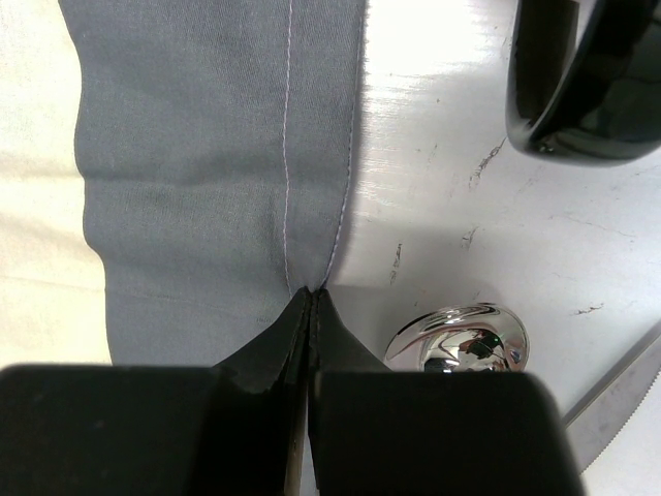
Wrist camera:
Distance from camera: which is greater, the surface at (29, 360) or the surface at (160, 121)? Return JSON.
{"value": "surface at (29, 360)"}

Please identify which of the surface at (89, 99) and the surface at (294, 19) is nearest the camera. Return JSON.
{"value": "surface at (294, 19)"}

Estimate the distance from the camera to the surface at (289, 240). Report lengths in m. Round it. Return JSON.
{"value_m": 0.14}

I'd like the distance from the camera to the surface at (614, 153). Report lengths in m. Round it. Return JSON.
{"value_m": 0.05}

